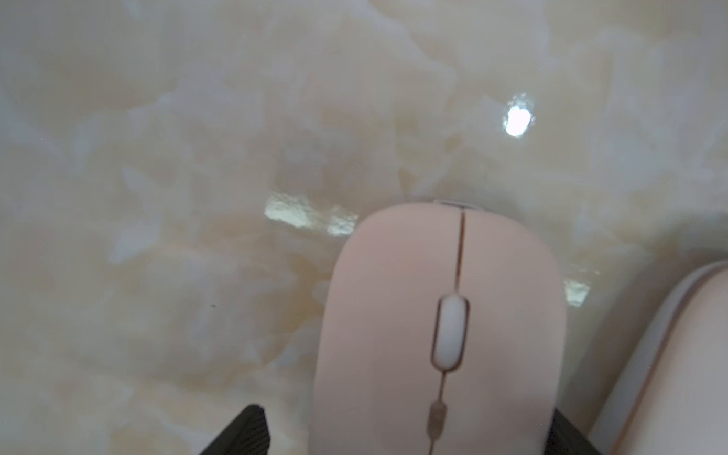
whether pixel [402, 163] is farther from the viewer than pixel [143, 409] no
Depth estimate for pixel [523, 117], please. 80 mm
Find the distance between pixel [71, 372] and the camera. 116 mm
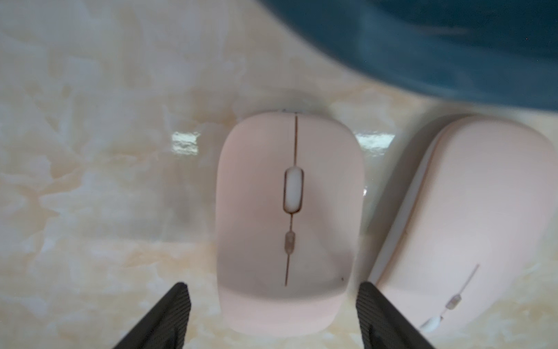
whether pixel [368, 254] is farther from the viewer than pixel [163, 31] yes
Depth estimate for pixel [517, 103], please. 96 mm
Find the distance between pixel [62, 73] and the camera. 83 mm
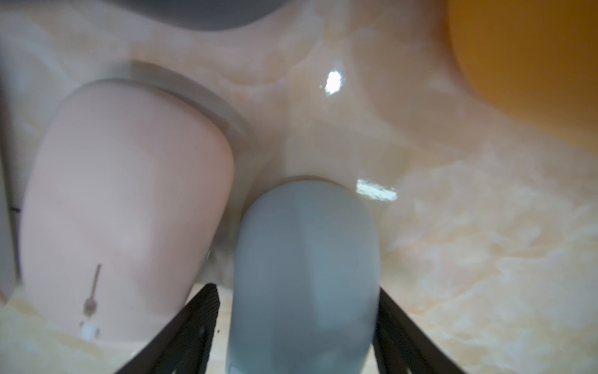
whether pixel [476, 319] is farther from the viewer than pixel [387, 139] yes
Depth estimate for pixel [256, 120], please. 76 mm
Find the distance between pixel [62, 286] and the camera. 67 mm
